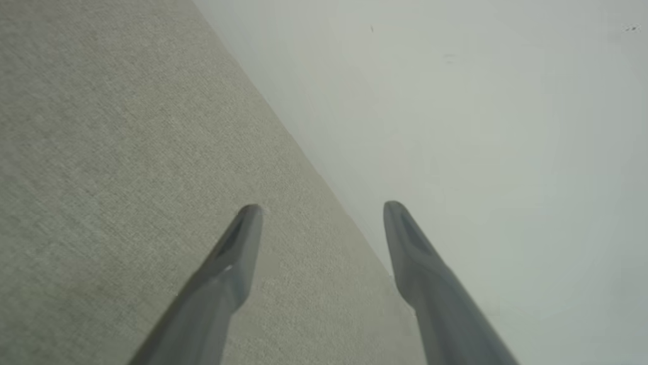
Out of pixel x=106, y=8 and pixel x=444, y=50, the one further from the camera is pixel x=444, y=50.
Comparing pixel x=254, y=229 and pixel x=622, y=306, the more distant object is pixel x=622, y=306.
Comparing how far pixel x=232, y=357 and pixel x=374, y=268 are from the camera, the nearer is pixel x=232, y=357.
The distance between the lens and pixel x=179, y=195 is 22.1 cm.
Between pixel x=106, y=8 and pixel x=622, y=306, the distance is 126.0 cm.
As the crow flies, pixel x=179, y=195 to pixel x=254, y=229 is 14.4 cm.
